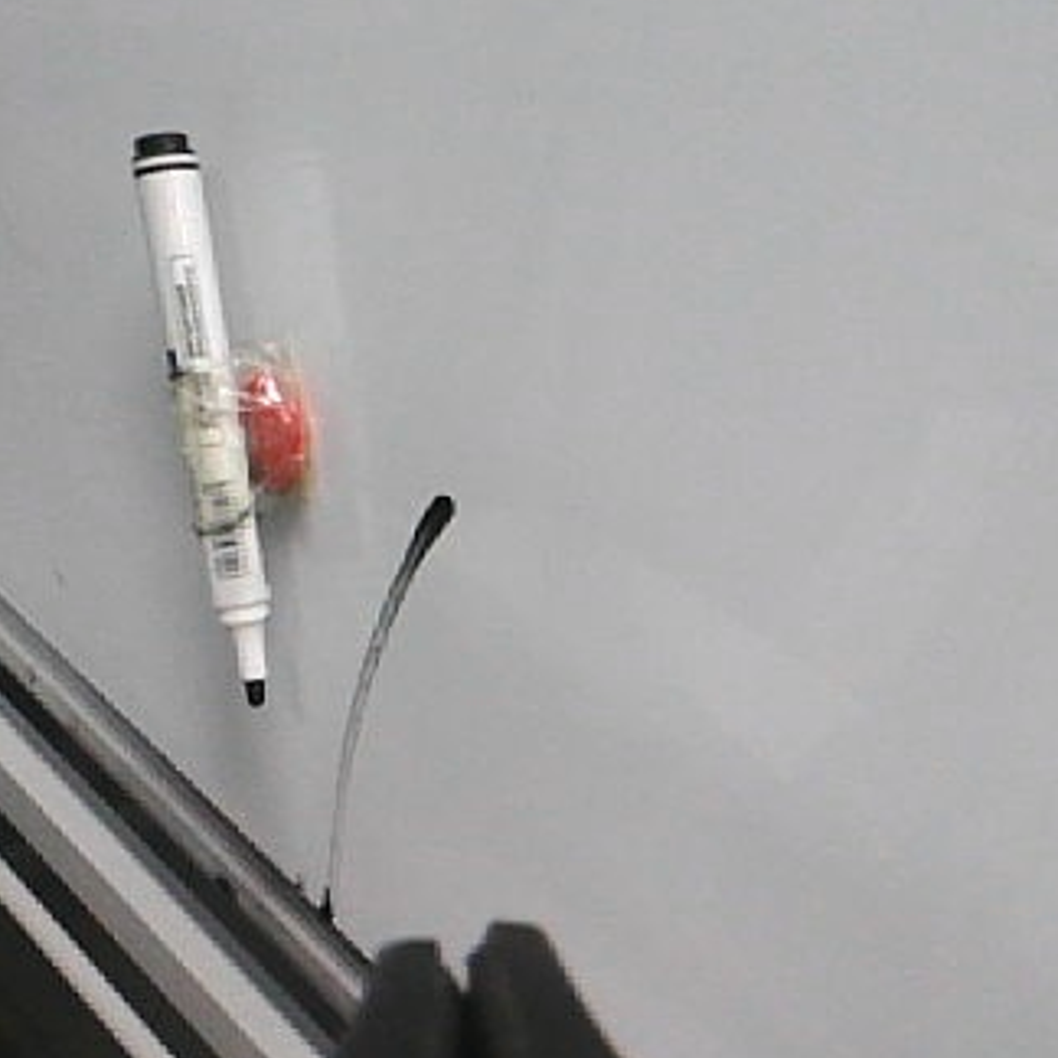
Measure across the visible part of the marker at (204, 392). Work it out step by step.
True span ≈ 14.2 cm
Edges: (161, 136), (258, 703)
Apparent span = √((258 - 161)² + (703 - 136)²) = 575 px
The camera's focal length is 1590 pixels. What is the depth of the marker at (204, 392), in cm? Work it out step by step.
Depth = focal length · true span / apparent span = 1590 · 14.2 / 575 = 39.3 cm
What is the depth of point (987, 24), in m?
0.254
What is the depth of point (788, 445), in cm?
29.6
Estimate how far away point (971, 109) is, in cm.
25.9
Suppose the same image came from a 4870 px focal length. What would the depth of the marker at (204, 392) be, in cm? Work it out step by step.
Depth = focal length · true span / apparent span = 4870 · 14.2 / 575 = 120.3 cm
